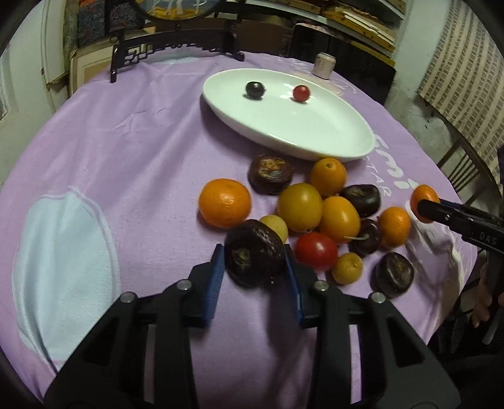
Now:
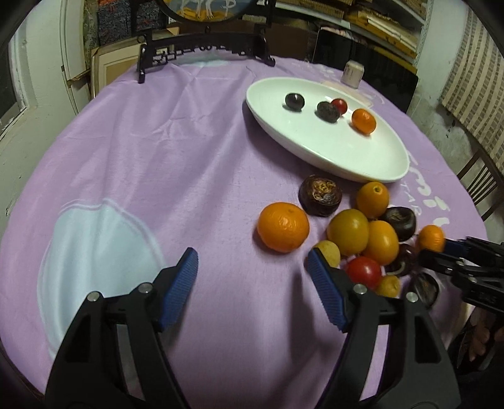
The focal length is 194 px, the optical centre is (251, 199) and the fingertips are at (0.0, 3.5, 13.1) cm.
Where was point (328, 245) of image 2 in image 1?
[271, 218]
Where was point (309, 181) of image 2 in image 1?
[257, 159]
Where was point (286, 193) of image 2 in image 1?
[235, 173]
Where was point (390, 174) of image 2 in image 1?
[351, 152]
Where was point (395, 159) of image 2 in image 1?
[358, 138]
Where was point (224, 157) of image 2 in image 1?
[175, 143]
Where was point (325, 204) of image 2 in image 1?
[274, 181]
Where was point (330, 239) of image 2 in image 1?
[278, 214]
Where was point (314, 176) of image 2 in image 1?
[264, 156]
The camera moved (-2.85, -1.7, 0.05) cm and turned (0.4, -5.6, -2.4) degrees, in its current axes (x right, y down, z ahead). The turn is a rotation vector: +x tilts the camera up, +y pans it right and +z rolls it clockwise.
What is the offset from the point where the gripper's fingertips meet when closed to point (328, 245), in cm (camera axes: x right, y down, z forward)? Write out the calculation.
Match in image 1: (271, 218)
Lens distortion: too large to triangulate
Depth by eye: about 12.9 cm
Right of the camera: about 5.5 cm
Down from the camera: about 3.3 cm
From the fingertips = (right, down, depth) - fingertips = (5.5, 3.3, 12.9) - (0.0, 3.5, 13.1) = (5.5, -0.2, -0.2) cm
If I closed now, would that point be between the fingertips? no
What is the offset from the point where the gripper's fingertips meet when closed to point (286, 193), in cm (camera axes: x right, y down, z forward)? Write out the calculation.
Match in image 1: (235, 173)
Lens distortion: small
Without the rotation = (235, 173) rotated by (-0.4, 5.6, 2.4) degrees = (255, 174)
Shift in x = 255 - 286 = -31 px
Pixels from centre = 255 - 251 = 4 px
Depth = (focal length * move right - pixels from centre * move ahead) / shift = (194 * (-2.85) - 4 * 0.05) / (-31) = (-552.9 - 0.2) / (-31) = -553.1 / (-31) = 17.8 cm
Right of the camera = (x - centre x) * depth / focal length = (286 - 251) * 17.8 / 194 = 3.2 cm
Down from the camera = (y - centre y) * depth / focal length = (193 - 199) * 17.8 / 194 = -0.6 cm
From the fingertips = (right, down, depth) - fingertips = (3.2, -0.6, 17.8) - (0.0, 3.5, 13.1) = (3.2, -4.1, 4.7) cm
If I closed now, would that point be between the fingertips? no
